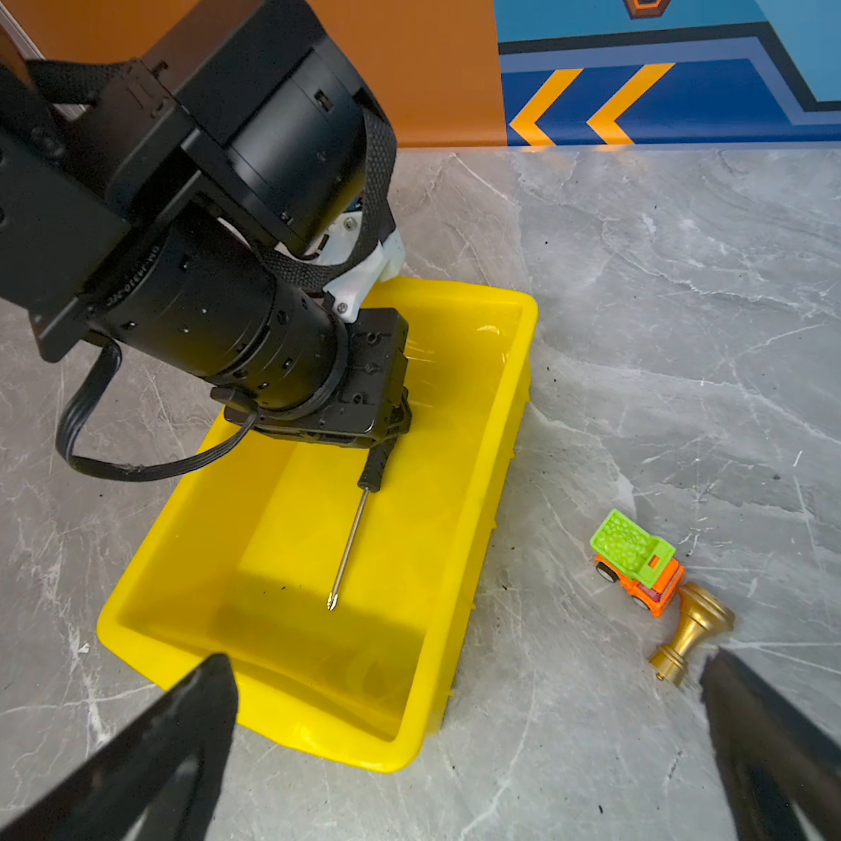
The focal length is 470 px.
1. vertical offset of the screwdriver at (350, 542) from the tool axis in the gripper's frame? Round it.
12cm down.
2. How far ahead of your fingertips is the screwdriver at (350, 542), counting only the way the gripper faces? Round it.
Approximately 18cm.
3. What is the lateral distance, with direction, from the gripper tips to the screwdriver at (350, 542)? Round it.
8cm left.
